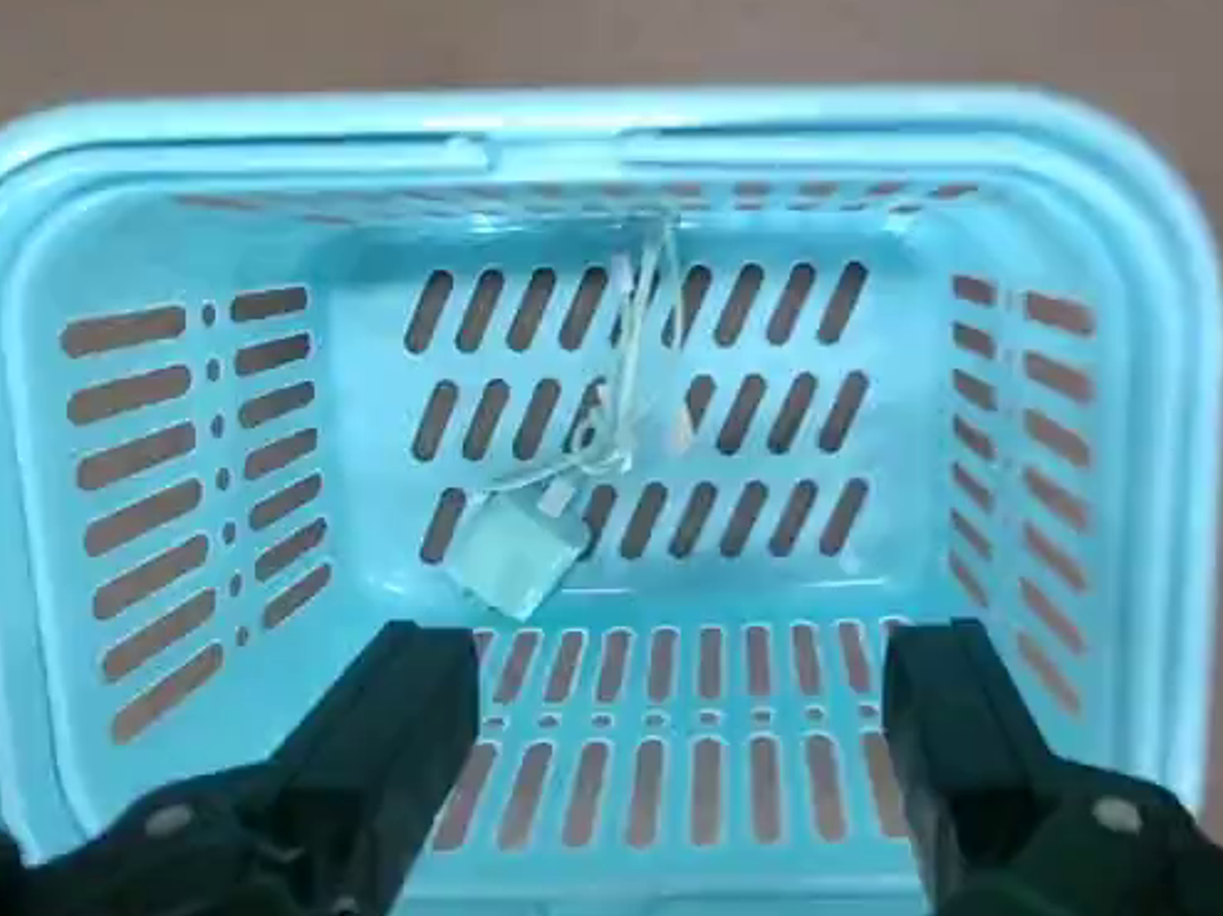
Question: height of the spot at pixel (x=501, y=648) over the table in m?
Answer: Its height is 0.035 meters.

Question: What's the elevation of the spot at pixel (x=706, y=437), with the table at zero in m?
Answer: Its height is 0.000 meters.

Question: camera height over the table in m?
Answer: The camera is at 0.405 meters.

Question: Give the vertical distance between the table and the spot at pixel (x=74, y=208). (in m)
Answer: Its height is 0.164 meters.

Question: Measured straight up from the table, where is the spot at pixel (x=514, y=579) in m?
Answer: It's 0.028 meters up.

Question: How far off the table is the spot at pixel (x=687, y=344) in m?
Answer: Its height is 0.000 meters.

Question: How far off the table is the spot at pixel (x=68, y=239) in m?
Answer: Its height is 0.159 meters.

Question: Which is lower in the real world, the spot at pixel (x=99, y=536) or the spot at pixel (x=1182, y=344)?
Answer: It's the spot at pixel (x=99, y=536).

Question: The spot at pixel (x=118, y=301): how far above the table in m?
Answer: Its height is 0.128 meters.

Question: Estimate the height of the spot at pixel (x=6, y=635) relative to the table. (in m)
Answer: Its height is 0.170 meters.

